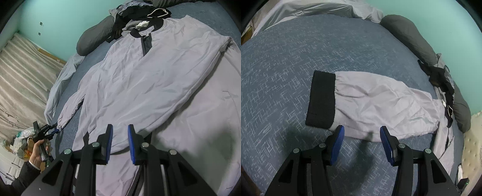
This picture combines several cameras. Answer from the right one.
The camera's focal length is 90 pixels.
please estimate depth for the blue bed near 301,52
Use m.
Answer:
0.162 meters
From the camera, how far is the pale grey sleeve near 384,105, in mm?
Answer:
192 millimeters
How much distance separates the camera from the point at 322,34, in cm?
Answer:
21.8 centimeters
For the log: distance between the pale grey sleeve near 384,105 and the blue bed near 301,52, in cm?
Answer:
22.8 centimeters
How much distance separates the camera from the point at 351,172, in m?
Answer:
0.124 meters
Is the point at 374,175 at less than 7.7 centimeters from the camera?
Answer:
No
